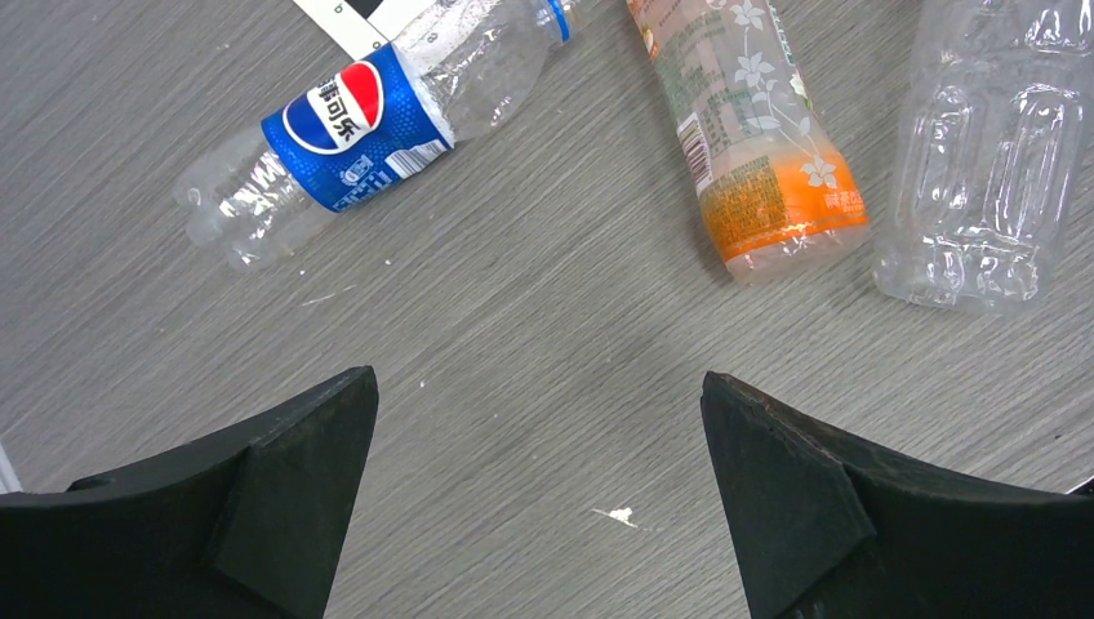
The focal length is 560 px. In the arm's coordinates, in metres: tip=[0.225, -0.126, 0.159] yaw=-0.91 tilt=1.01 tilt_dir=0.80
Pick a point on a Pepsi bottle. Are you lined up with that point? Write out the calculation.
Pepsi bottle: at (443, 84)
Spot straight below the gripper: (598, 380)
Error right in the image ≈ -0.066 m
Error up in the image ≈ 0.140 m
Image right, in the arm's axes = (cos(yaw), sin(yaw)) = (cos(-0.91), sin(-0.91)) = (0.614, -0.790)
Image up, in the arm's axes = (-sin(yaw), cos(yaw)) = (0.790, 0.614)
Move = error right × image right + error up × image up = -0.066 × (0.614, -0.790) + 0.140 × (0.790, 0.614) = (0.070, 0.138) m
Goal = tip + move = (0.225, -0.126) + (0.070, 0.138) = (0.295, 0.012) m
Length of the move = √(0.070² + 0.138²) = 0.155 m
Lined up (within 0.02 m)? 0.155 ≥ 0.02, so no
